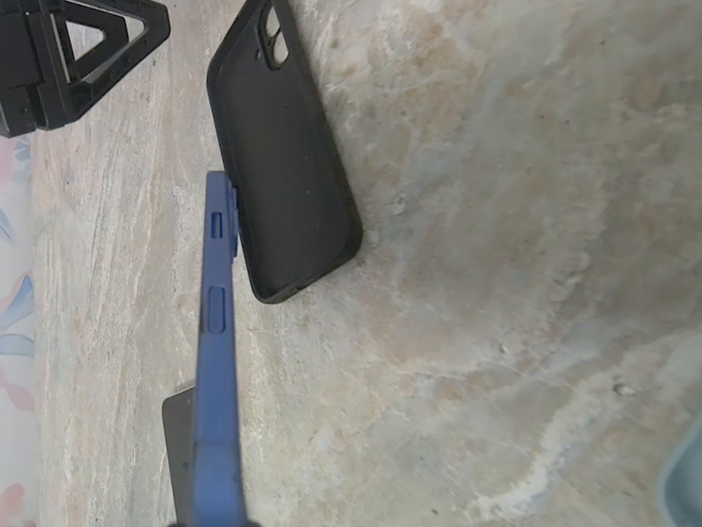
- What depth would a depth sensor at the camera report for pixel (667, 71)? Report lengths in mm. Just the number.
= 163
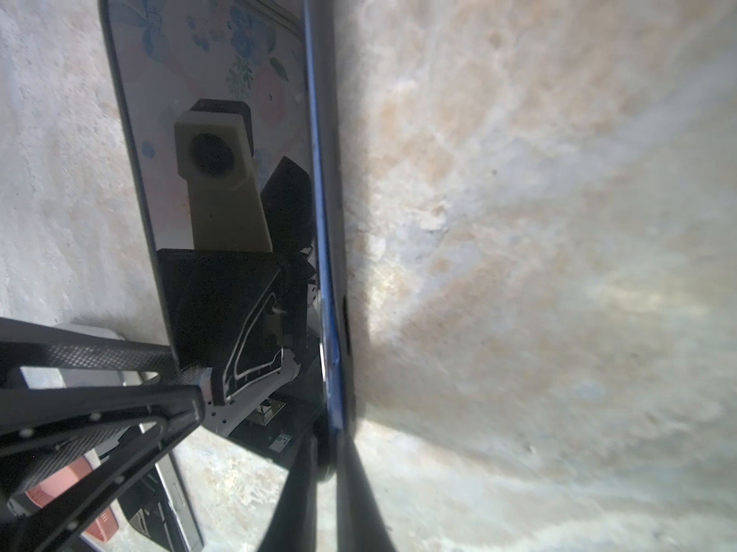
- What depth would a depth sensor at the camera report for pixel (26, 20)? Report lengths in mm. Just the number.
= 103
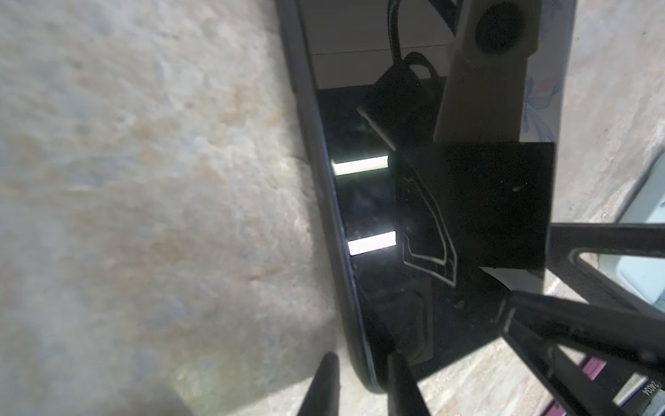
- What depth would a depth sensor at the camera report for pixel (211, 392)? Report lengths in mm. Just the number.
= 89
